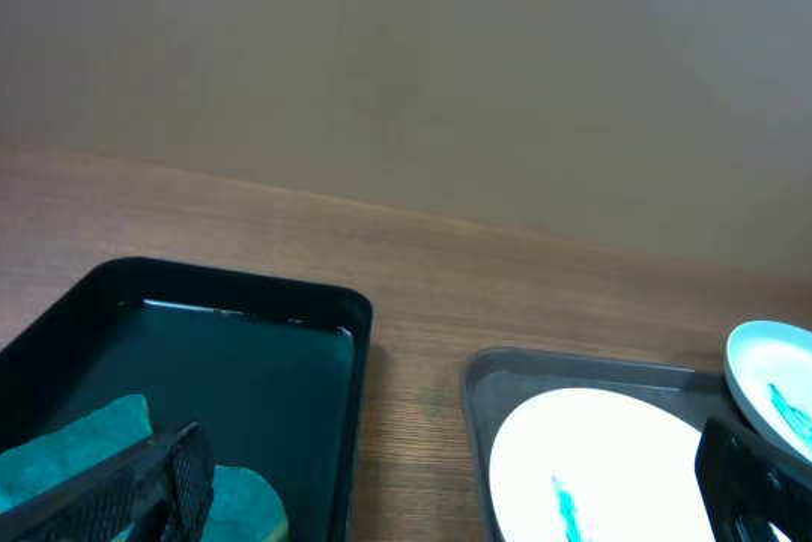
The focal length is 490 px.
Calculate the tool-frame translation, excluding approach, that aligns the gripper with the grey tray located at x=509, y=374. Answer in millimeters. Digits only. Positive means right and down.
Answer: [+42, +167]
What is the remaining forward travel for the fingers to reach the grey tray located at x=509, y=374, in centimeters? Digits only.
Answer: 23.7
